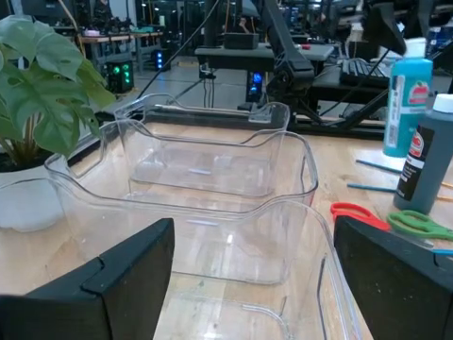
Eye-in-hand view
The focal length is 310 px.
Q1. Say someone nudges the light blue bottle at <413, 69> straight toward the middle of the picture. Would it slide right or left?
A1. left

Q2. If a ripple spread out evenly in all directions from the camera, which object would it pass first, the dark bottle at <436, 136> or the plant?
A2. the plant

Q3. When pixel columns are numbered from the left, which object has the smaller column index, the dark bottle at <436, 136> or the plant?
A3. the plant

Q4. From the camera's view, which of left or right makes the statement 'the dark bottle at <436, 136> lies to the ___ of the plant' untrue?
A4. left

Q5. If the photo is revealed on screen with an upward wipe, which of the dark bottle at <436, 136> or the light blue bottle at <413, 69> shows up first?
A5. the dark bottle

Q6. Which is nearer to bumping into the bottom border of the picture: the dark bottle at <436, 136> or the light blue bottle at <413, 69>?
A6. the dark bottle

